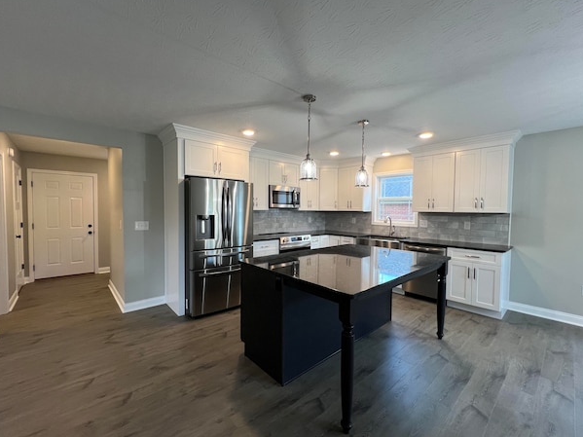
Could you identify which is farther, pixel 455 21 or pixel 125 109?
pixel 125 109

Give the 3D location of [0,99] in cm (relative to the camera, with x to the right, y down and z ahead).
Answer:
(-268, -109, 245)

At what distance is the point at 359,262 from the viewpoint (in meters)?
2.54

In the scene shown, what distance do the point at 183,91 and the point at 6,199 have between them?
3259mm

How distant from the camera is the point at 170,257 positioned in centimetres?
363

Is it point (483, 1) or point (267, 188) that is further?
point (267, 188)

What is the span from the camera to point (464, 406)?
6.42ft

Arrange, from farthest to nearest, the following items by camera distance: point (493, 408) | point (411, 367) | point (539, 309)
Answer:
point (539, 309) → point (411, 367) → point (493, 408)

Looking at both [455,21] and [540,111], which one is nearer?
[455,21]

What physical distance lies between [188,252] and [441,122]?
3326mm

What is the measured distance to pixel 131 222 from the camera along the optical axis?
357cm

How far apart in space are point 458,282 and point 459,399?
81.8 inches

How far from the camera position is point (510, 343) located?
2.88m

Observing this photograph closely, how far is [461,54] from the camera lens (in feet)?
5.85

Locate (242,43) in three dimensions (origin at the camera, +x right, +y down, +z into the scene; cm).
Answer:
(-30, -106, 166)

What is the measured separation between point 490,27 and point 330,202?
419 cm

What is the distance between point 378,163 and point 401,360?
367cm

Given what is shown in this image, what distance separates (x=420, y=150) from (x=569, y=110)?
171 cm

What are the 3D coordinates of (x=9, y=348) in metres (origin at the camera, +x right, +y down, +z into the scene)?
(-2.74, 1.26, 2.57)

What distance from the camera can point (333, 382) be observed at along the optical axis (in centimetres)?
219

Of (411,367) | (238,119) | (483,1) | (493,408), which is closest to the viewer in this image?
(483,1)

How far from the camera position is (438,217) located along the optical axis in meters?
4.50

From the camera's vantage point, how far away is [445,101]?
2554 mm
